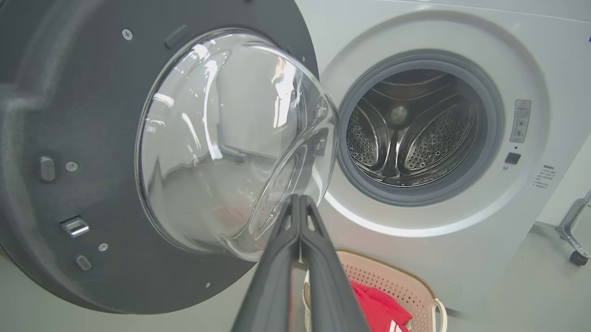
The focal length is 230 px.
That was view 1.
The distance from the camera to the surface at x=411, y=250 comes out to 22.7 inches.
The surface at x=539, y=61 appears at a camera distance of 13.7 inches.
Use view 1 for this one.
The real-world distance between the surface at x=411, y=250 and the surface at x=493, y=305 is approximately 15.3 inches.
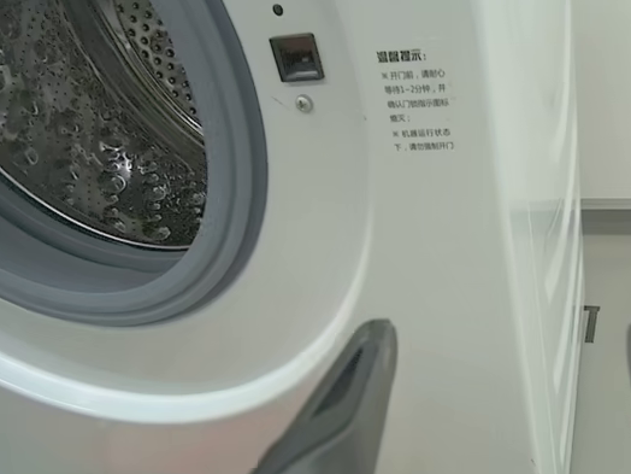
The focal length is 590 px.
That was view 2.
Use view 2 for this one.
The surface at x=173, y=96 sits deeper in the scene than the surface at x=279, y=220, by 18.4 inches.
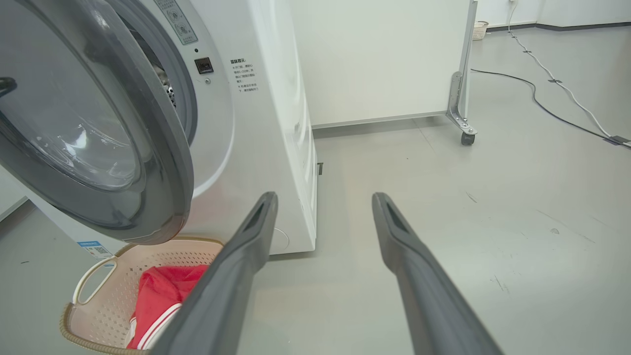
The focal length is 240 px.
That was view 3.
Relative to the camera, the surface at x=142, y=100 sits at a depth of 8.8 inches.
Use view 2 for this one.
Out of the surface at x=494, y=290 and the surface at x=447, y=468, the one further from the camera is the surface at x=447, y=468.
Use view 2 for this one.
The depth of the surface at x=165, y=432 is 18.3 inches.
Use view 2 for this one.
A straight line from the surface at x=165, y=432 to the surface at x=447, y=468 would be 8.3 inches long.
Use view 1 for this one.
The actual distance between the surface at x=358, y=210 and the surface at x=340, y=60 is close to 13.7 inches.
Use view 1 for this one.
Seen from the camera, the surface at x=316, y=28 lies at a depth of 16.6 inches.
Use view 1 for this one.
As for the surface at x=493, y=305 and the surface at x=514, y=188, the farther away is the surface at x=493, y=305.
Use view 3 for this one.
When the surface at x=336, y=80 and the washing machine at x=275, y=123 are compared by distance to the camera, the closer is the washing machine at x=275, y=123.
